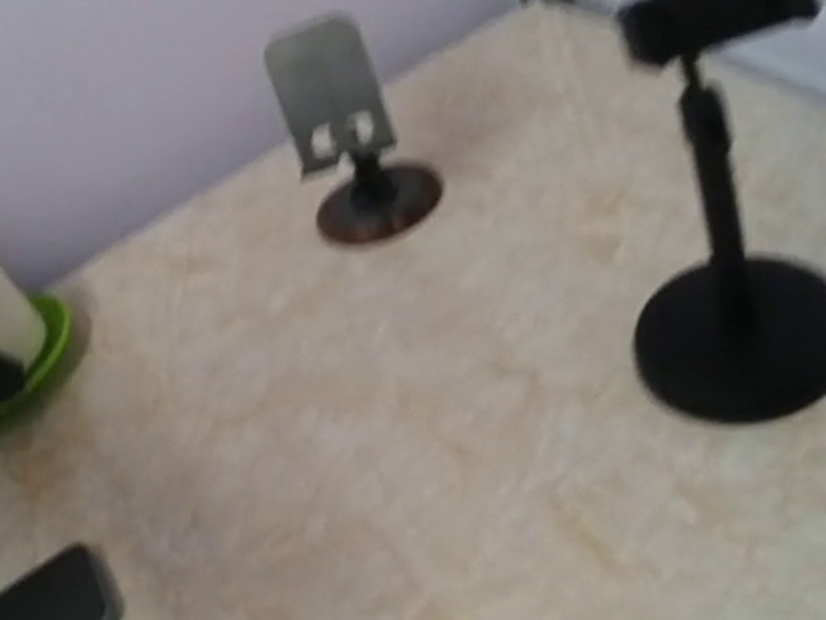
Measured across, the thin back plate at pixel (x=319, y=63) comes to 6.7 centimetres.
Seen from the camera, the green saucer at pixel (x=53, y=310) lies at a depth of 78.0 centimetres.
The phone at pixel (x=65, y=604) sits 54.2 centimetres from the camera.
In this image, the depth of the thin back plate at pixel (x=319, y=63) is roughly 67.1 centimetres.
